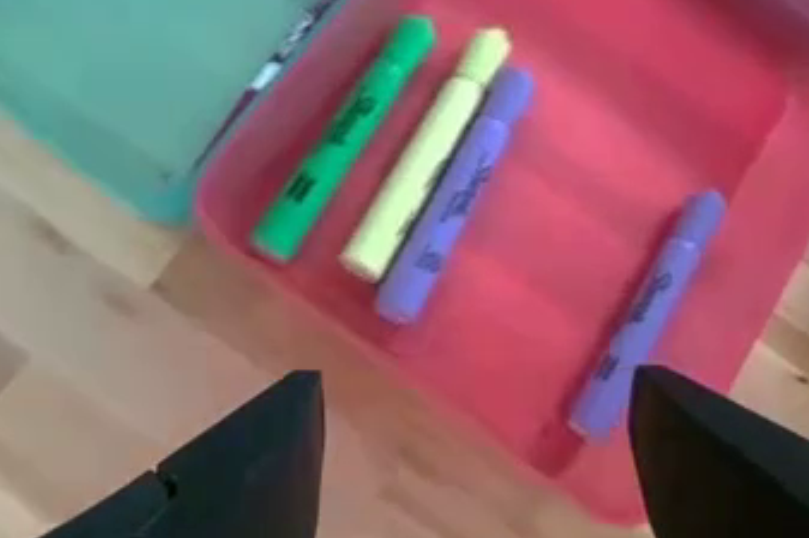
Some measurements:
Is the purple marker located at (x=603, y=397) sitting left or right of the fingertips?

right

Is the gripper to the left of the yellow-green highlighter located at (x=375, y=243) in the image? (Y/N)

N

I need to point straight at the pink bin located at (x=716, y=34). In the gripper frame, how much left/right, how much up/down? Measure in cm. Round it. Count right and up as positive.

(14, 3)

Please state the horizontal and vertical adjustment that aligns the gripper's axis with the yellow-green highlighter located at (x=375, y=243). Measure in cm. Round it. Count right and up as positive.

(-2, -4)

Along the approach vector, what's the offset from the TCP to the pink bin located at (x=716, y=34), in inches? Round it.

11

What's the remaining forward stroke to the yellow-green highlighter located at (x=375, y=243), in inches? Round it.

7

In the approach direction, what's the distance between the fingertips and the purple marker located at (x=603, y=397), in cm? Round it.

17

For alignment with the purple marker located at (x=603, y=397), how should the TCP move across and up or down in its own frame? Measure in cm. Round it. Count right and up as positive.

(7, -10)

